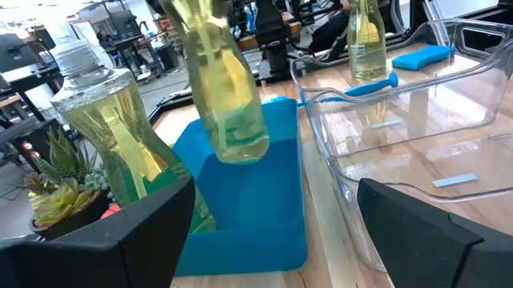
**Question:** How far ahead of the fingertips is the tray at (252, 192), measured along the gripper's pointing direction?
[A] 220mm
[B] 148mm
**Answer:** A

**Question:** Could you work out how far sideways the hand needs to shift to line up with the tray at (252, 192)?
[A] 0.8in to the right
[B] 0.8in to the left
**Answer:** B

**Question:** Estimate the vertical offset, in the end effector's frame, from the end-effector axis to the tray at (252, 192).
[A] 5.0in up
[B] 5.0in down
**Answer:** B

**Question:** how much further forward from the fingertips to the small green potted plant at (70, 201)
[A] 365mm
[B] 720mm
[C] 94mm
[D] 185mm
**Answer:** D

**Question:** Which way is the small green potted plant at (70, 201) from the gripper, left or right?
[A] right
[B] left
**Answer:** B

